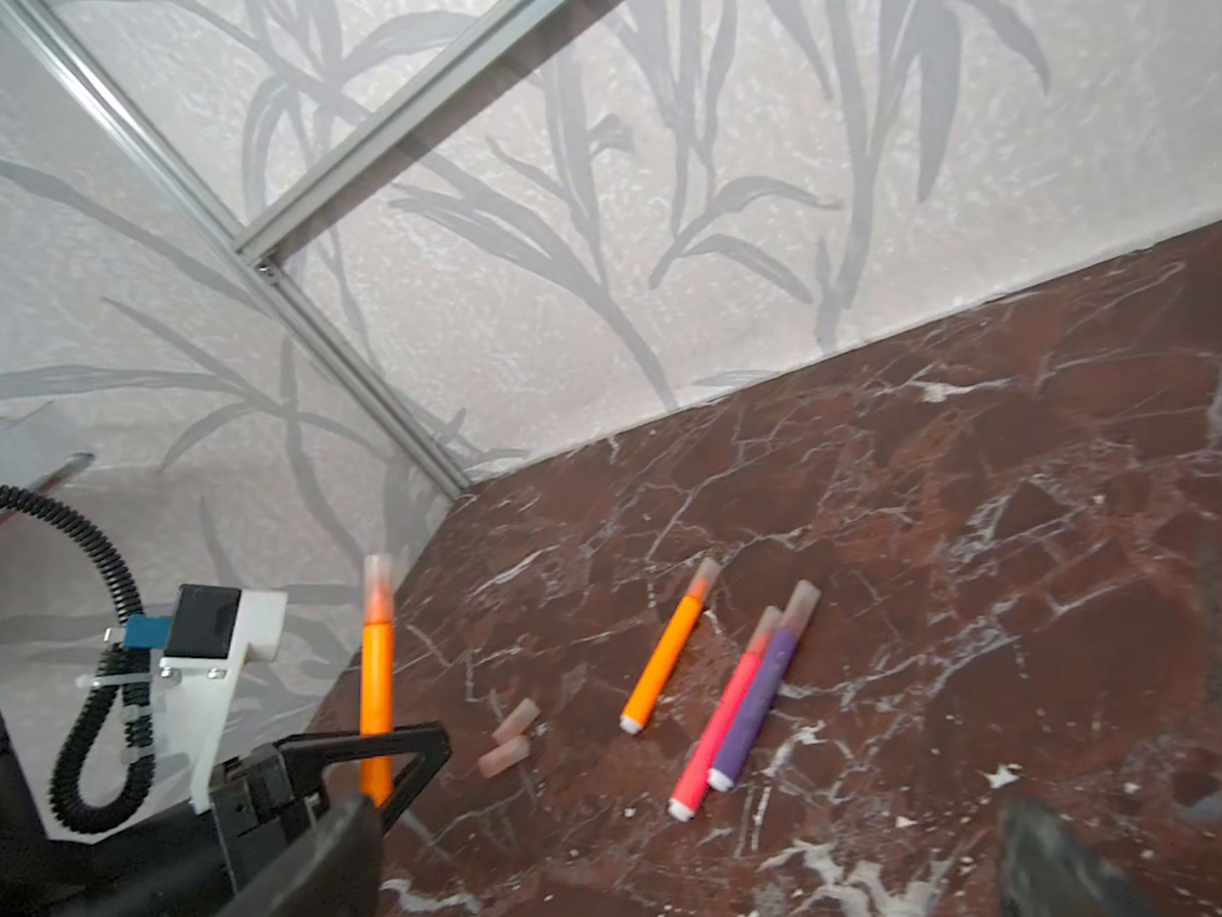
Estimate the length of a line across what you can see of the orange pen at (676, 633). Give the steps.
Real span ~ 13.3 cm
Edges: (627, 731), (713, 560)
Span in the image = sqrt((713 - 627)**2 + (731 - 560)**2) = 191 px
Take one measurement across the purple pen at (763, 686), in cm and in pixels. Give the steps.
Real span ~ 13.3 cm
Edges: (716, 789), (810, 584)
Span in the image = sqrt((810 - 716)**2 + (789 - 584)**2) = 226 px
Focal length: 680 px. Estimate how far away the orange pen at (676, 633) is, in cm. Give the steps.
Depth = focal length * real span / span in the image = 680 * 13.3 / 191 = 47.4 cm
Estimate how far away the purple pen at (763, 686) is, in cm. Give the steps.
Depth = focal length * real span / span in the image = 680 * 13.3 / 226 = 40.0 cm
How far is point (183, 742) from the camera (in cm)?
30.1
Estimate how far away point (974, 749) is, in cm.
33.5
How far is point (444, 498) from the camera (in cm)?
100.5
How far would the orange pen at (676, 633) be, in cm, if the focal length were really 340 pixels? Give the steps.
Depth = focal length * real span / span in the image = 340 * 13.3 / 191 = 23.7 cm
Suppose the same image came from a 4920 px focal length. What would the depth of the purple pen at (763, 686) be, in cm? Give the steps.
Depth = focal length * real span / span in the image = 4920 * 13.3 / 226 = 289.5 cm
